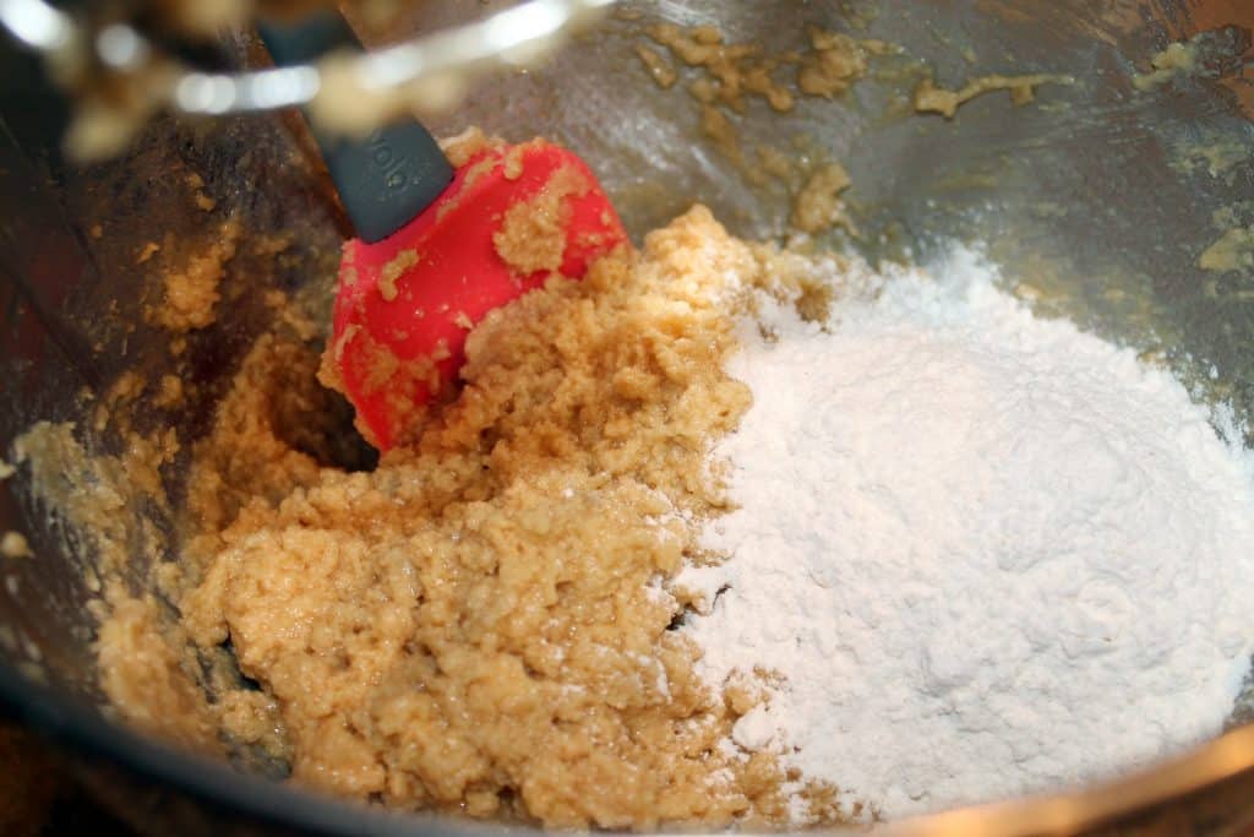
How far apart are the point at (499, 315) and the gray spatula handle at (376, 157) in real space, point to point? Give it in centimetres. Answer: I get 4.2 centimetres.
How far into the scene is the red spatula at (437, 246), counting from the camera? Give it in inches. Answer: I'd estimate 13.8 inches.
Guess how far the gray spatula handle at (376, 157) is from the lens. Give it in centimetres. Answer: Depth: 34.1 centimetres.
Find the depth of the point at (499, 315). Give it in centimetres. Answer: Maybe 35.3 centimetres.
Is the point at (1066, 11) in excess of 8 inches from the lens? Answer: Yes.
